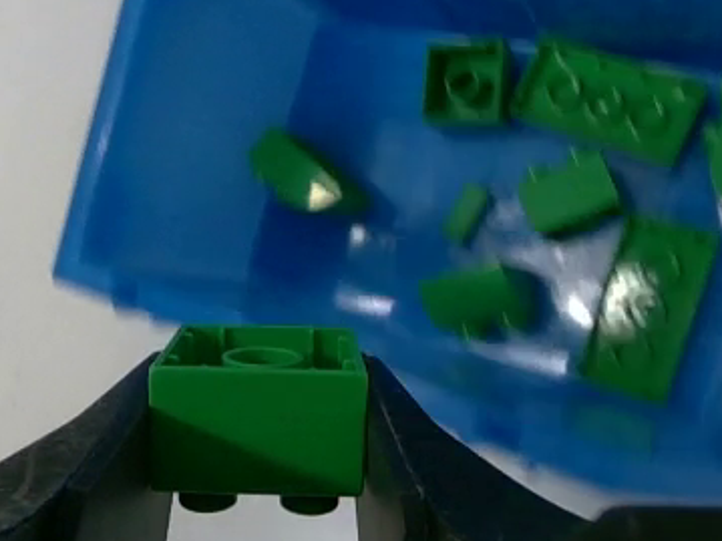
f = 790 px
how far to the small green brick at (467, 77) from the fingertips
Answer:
21.4 centimeters away.
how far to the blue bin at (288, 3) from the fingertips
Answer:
23.6 centimeters away.
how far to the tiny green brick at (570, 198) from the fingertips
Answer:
18.6 centimeters away.
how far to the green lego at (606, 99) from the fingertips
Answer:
21.2 centimeters away.
